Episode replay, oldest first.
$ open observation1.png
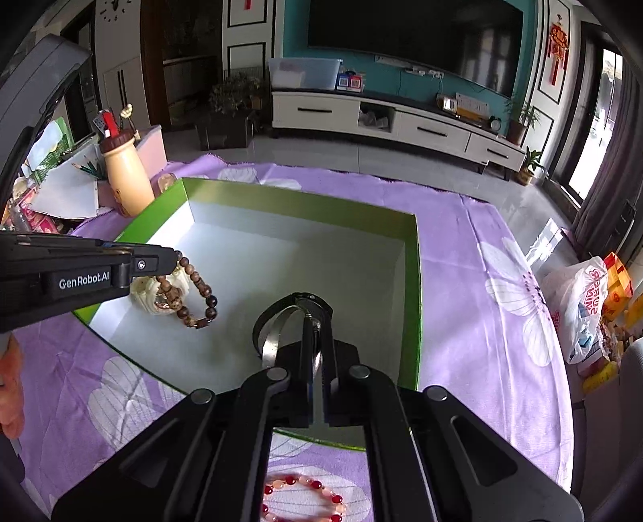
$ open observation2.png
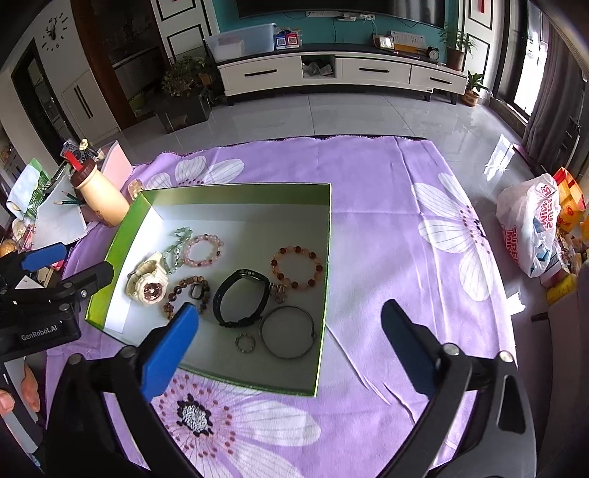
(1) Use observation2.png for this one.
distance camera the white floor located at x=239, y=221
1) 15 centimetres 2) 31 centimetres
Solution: 2) 31 centimetres
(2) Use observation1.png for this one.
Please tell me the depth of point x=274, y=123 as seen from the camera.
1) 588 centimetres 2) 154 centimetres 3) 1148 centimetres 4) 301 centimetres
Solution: 2) 154 centimetres
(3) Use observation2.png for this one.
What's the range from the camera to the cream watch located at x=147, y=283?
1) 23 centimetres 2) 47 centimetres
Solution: 1) 23 centimetres
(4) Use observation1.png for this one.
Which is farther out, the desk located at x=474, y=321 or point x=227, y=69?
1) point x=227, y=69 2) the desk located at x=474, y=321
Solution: 1) point x=227, y=69
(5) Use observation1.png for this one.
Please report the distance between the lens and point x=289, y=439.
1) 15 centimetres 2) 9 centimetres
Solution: 1) 15 centimetres
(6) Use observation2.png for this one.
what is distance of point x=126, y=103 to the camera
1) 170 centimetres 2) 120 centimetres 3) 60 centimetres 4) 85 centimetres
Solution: 1) 170 centimetres
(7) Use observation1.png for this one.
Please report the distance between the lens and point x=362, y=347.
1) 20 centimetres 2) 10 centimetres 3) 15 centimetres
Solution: 1) 20 centimetres
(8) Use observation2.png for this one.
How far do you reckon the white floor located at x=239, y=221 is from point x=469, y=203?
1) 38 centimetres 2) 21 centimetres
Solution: 1) 38 centimetres
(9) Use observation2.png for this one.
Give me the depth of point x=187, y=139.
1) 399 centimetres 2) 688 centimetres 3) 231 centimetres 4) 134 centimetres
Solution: 4) 134 centimetres
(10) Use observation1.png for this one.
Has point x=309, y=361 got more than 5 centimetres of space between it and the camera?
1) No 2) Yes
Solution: 2) Yes
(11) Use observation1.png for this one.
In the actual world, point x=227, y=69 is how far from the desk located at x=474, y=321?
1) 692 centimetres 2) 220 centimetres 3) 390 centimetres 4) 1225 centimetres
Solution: 2) 220 centimetres
